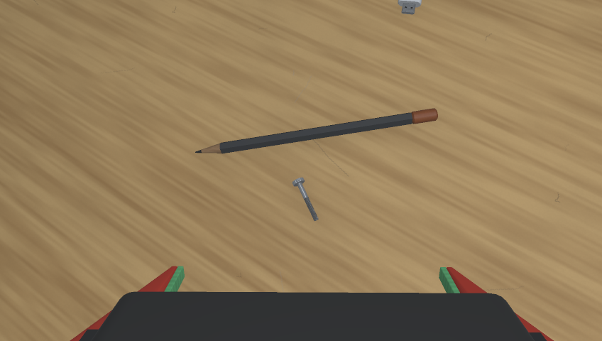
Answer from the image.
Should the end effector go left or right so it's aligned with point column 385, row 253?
Right.
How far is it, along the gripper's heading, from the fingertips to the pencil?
3.8 inches.
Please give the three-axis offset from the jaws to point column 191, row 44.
Left: 3.3 inches, up: 3.1 inches, forward: 6.0 inches.
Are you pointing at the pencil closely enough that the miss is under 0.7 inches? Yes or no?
No.
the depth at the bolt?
8.9 inches.
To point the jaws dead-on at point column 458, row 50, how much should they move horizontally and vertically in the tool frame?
Right: 3.6 inches, up: 3.0 inches.
